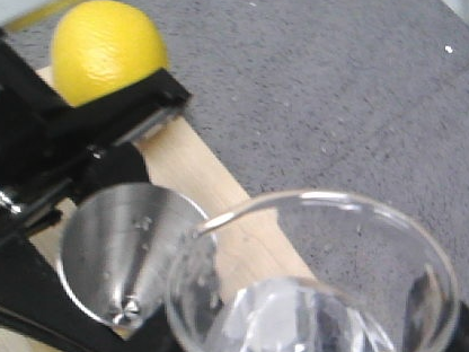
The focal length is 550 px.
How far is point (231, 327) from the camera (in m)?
0.126
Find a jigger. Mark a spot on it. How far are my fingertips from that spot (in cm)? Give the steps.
Where the fingertips would meet: at (319, 322), depth ≈ 11.7 cm
Jigger: at (120, 240), depth ≈ 17.2 cm
Ahead = object depth - fingertip depth = 17.2 - 11.7 = 5.5 cm
Right of the fingertips ≈ -6.2 cm
Down from the fingertips ≈ -1.0 cm
Total distance = √(ahead² + right² + down²) = √(5.5² + (-6.2)² + (-1.0)²) = 8.3 cm
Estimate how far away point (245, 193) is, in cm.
35.3
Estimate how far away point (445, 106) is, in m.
0.493
